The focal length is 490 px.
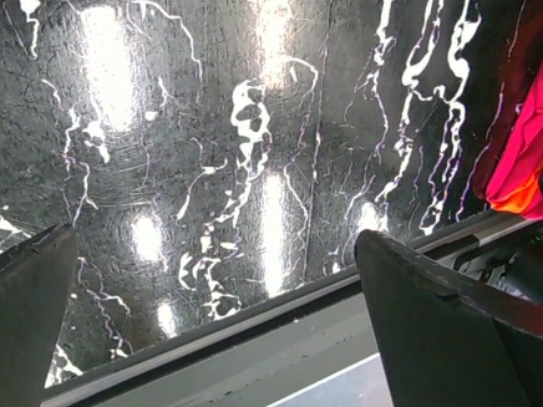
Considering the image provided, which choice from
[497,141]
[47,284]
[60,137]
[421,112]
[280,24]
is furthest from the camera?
[497,141]

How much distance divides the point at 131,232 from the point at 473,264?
15.37 inches

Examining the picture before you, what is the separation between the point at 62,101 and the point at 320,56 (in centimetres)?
15.3

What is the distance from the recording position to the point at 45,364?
121 millimetres

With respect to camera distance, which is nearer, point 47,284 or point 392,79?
point 47,284

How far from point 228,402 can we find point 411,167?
277 mm

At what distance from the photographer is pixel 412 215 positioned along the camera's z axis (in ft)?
1.473

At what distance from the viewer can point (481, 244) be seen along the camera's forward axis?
1.777 feet

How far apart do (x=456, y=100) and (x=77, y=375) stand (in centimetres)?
35.4

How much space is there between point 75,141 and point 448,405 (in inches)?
8.44

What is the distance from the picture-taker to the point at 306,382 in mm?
524

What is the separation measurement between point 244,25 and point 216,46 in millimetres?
19

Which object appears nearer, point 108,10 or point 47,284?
point 47,284

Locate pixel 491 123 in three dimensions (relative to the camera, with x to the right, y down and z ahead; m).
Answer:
(0.185, -0.068, 0.426)

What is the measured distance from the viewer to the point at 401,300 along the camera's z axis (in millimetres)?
119

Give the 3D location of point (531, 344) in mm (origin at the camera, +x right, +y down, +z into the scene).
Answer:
(36, 20, 73)

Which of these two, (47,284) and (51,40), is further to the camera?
(51,40)

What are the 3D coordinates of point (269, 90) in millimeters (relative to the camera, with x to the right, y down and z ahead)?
(-1, -68, 291)

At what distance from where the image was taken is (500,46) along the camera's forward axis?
374 millimetres

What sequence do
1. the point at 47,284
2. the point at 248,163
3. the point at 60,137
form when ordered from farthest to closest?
the point at 248,163 → the point at 60,137 → the point at 47,284

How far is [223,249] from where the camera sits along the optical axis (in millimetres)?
351

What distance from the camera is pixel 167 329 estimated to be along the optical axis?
37.2 centimetres

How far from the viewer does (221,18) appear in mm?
249
